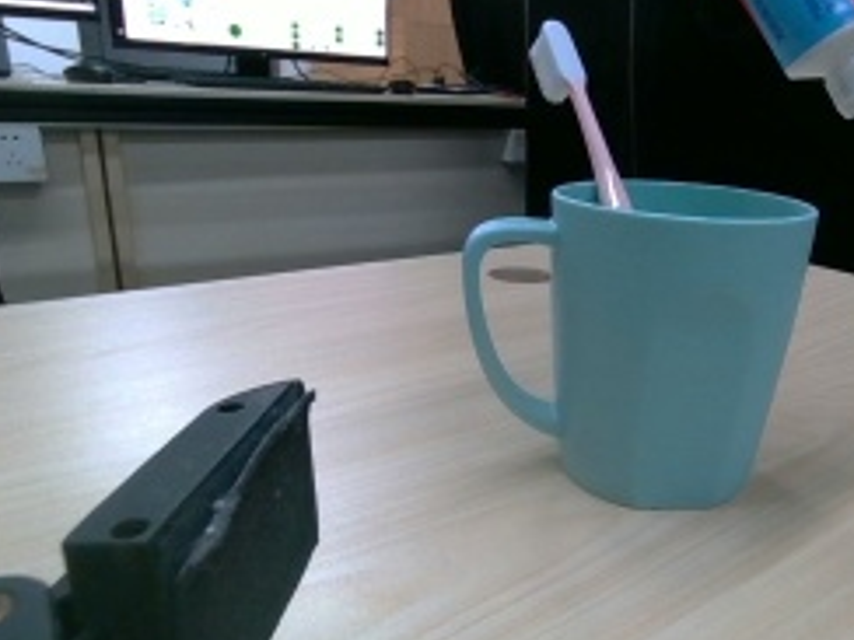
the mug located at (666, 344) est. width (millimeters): 107
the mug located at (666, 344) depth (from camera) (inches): 9.2
